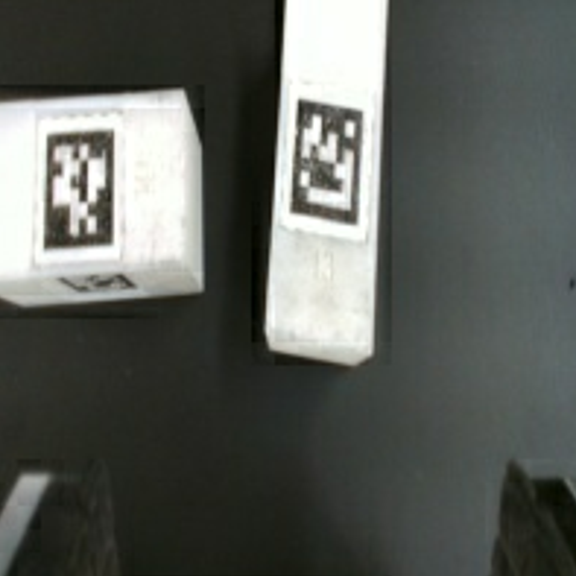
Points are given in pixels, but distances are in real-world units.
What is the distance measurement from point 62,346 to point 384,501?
0.112 metres

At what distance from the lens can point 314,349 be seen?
13.3 cm

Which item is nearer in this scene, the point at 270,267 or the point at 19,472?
the point at 270,267

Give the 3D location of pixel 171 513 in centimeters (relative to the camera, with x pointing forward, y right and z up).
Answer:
(15.3, -3.9, -4.2)

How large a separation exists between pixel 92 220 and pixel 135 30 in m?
0.054

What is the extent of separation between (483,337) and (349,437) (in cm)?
5.0

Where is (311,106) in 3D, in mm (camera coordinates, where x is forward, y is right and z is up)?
(134, 7, 30)

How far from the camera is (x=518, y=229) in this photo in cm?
16.2

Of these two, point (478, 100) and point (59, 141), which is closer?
point (59, 141)

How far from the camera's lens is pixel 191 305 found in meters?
0.158

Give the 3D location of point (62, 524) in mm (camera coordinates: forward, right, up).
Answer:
(71, -35, -21)

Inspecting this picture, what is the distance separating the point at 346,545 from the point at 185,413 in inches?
2.30

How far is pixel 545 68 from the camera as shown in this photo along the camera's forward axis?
16.7cm

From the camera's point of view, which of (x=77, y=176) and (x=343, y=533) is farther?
(x=343, y=533)

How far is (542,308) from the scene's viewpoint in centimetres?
16.0

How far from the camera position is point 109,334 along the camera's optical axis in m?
0.157

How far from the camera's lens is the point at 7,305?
15.8cm

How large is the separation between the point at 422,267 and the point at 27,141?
0.127 meters

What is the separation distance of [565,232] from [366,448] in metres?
0.081

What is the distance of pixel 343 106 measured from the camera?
134 millimetres

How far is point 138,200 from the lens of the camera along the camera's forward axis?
13.1cm
